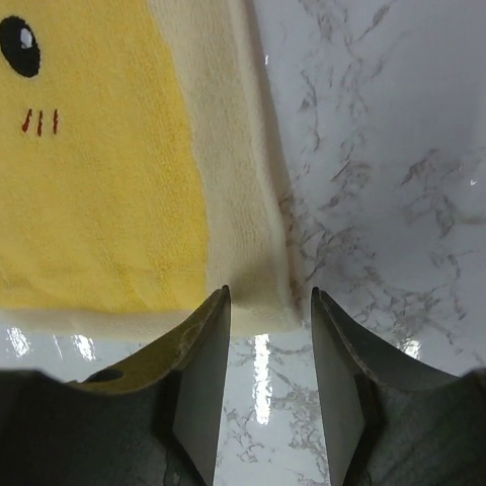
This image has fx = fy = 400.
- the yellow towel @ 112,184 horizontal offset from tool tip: Left 6.3 cm.
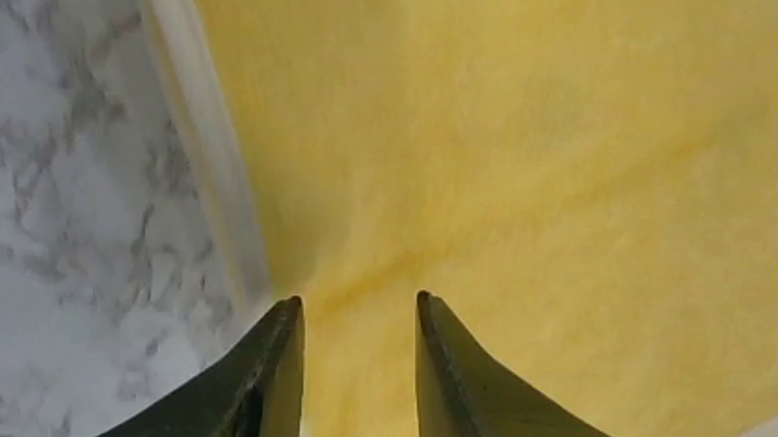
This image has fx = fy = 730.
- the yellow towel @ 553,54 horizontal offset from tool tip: Right 4.9 cm.
